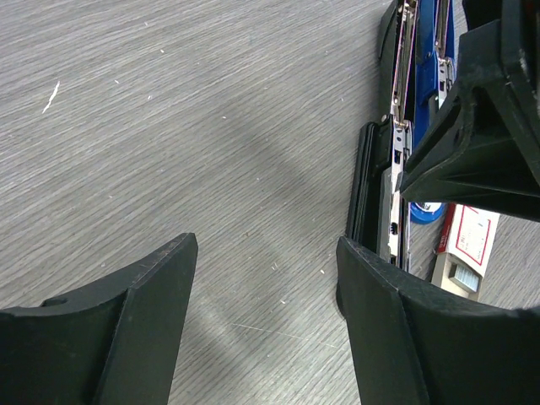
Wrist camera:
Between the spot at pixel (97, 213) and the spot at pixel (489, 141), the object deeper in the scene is the spot at pixel (97, 213).
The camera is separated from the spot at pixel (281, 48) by 278 millimeters.
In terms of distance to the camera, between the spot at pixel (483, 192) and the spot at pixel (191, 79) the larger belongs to the spot at pixel (191, 79).
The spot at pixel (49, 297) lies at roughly 182 millimeters from the camera.
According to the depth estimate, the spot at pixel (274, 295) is 212 millimeters from the camera.
